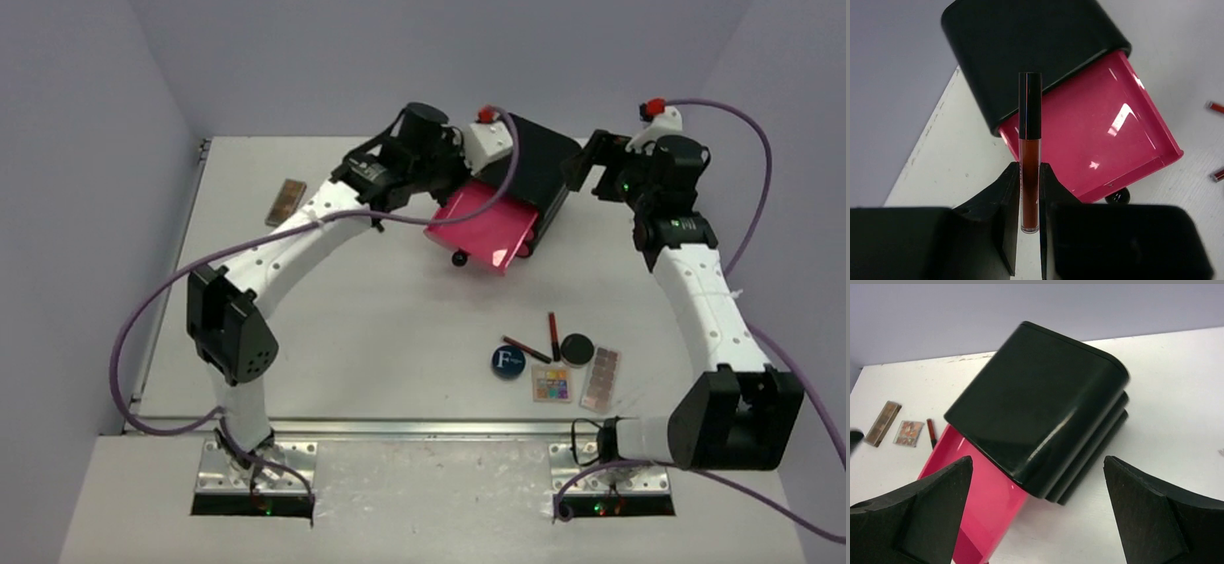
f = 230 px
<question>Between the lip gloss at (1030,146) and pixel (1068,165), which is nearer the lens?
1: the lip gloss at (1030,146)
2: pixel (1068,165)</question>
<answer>1: the lip gloss at (1030,146)</answer>
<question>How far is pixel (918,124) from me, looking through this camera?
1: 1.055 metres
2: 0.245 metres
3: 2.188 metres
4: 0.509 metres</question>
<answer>4: 0.509 metres</answer>
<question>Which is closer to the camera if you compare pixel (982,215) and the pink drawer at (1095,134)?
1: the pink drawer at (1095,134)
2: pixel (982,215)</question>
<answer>2: pixel (982,215)</answer>
